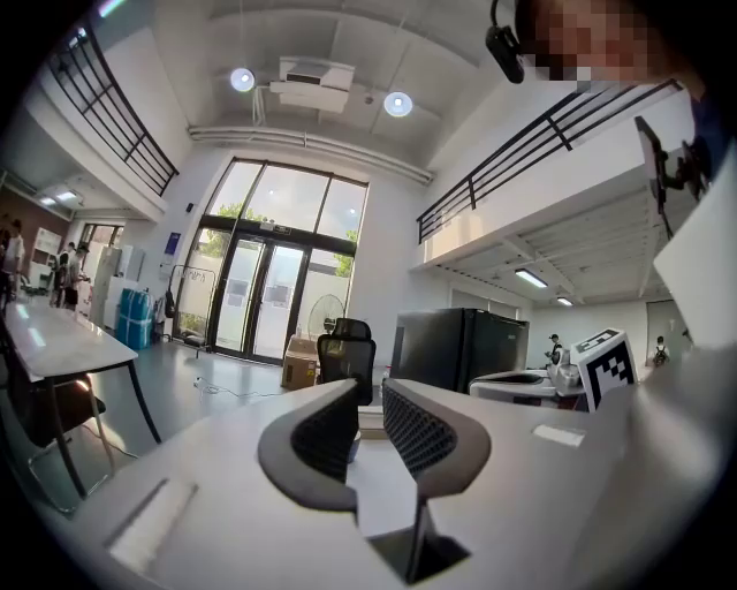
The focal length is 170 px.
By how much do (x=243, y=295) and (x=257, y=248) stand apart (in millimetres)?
977

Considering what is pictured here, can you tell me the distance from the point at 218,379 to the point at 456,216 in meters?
4.42

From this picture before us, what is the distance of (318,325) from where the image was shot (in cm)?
272.8

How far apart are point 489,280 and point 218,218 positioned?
21.370 feet

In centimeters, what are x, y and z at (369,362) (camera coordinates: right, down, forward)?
(2.2, 56.6, 136.1)

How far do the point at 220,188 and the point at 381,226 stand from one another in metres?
3.82

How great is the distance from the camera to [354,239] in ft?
11.95

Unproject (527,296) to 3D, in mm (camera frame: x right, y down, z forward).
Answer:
(5242, 107, 4414)

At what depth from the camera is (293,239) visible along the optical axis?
3.26 metres

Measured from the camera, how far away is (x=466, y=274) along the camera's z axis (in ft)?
12.70

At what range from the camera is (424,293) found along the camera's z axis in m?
3.63

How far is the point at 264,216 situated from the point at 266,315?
2.07 meters

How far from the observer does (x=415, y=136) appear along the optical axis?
3426 millimetres

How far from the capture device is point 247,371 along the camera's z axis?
2.33 metres

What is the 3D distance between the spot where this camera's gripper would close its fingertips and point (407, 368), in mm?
556

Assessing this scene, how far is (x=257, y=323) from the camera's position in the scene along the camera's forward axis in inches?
115.82

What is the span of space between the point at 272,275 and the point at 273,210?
57.04 inches

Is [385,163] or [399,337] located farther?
[385,163]

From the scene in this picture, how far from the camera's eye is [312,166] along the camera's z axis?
11.475ft

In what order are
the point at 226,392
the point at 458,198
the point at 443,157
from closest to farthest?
the point at 226,392 < the point at 458,198 < the point at 443,157

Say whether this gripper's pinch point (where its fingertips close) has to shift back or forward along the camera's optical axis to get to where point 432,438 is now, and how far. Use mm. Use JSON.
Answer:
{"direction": "back", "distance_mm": 49}

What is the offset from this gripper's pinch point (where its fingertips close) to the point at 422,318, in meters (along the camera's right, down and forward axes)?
(0.184, 0.034, 0.469)

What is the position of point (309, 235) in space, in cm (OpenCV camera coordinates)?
(-117.4, -118.9, 336.0)

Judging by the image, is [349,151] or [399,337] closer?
[399,337]

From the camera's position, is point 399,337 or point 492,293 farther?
point 492,293

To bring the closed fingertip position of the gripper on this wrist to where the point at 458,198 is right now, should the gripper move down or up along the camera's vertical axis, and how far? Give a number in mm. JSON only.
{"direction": "up", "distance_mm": 1741}

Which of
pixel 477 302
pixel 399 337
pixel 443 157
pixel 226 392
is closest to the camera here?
pixel 399 337
